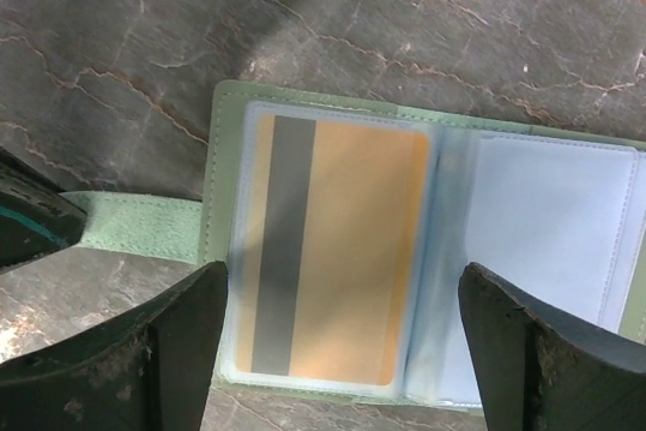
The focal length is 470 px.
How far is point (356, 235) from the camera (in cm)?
15.6
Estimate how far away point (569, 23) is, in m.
0.15
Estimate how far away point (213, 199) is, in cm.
15.7
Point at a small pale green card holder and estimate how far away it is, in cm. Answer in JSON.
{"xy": [191, 232], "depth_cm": 15.6}
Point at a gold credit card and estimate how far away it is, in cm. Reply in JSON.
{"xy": [334, 210], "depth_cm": 15.5}
